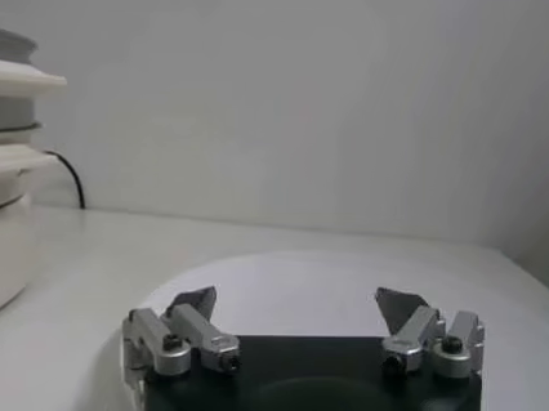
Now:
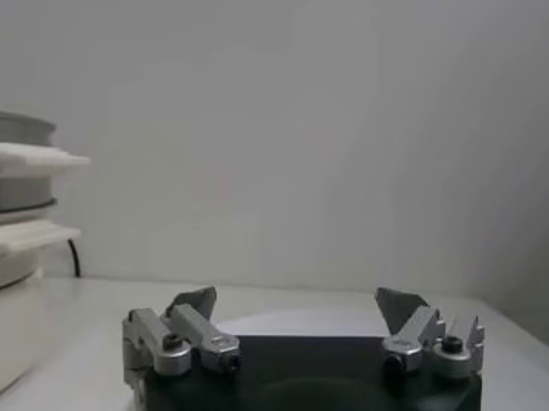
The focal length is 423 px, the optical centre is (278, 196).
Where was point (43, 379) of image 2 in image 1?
[30, 307]
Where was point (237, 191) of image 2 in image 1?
[244, 124]
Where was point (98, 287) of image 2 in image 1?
[101, 219]
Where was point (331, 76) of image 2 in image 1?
out of view
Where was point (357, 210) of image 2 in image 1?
[371, 148]
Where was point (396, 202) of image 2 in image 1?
[413, 140]
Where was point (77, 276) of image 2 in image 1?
[82, 207]
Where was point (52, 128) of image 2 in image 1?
[32, 45]
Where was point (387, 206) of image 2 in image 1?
[403, 144]
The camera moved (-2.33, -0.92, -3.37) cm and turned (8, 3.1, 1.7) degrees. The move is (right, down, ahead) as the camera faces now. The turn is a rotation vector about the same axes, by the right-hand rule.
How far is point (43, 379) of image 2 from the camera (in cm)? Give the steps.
Match in image 1: (30, 307)
Lens distortion: small
With the camera's turn undone = (30, 307) rotated by (-8, -3.1, -1.7) degrees = (-11, 387)
Disparity in x = -11 - 43 = -54 px
Pixels from centre = -11 - 278 = -289 px
Depth = (focal length * move right - pixels from centre * move ahead) / disparity = (423 * (-2.33) - (-289) * (-3.37)) / (-54) = (-985.59 - 973.93) / (-54) = -1959.52 / (-54) = 36.3 cm
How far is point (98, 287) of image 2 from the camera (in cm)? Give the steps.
Match in image 1: (101, 219)
Lens distortion: small
With the camera's turn undone = (101, 219) rotated by (-8, -3.1, -1.7) degrees = (71, 286)
Disparity in x = 71 - 98 = -27 px
Pixels from centre = 71 - 278 = -207 px
Depth = (focal length * move right - pixels from centre * move ahead) / disparity = (423 * (-2.33) - (-207) * (-3.37)) / (-27) = (-985.59 - 697.59) / (-27) = -1683.18 / (-27) = 62.3 cm
